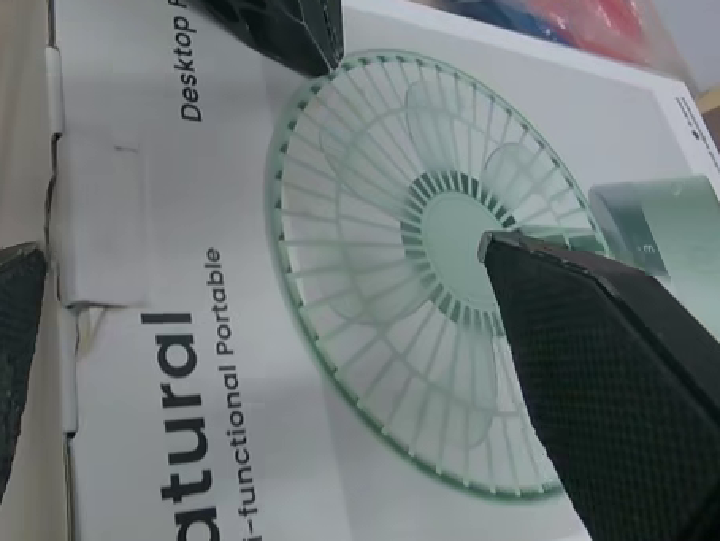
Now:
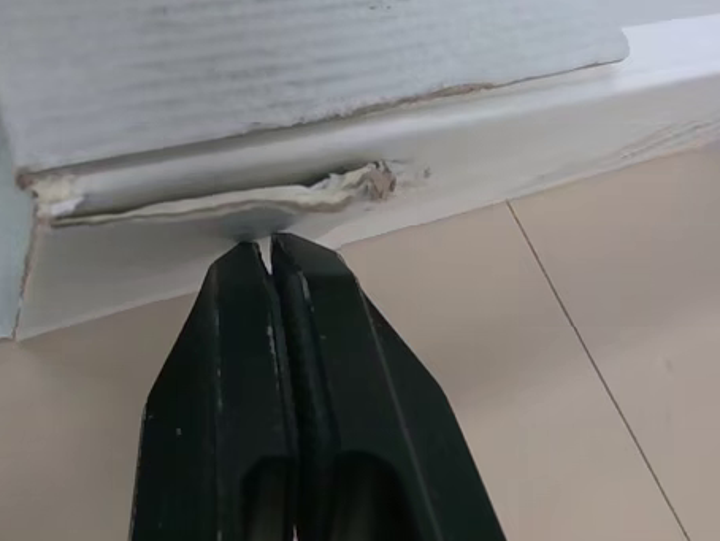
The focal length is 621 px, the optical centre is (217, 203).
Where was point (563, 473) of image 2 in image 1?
out of view
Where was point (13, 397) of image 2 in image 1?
out of view
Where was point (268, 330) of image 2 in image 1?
on the gripper
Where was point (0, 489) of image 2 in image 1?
out of view
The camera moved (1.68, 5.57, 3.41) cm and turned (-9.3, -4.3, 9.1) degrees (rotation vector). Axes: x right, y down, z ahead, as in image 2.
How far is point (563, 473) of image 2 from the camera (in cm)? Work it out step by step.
In image 1: out of view, so can't triangulate
Estimated depth ~ 17.1 cm
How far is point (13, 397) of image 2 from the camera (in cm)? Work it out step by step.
In image 1: out of view, so can't triangulate
Estimated depth ~ 13.1 cm
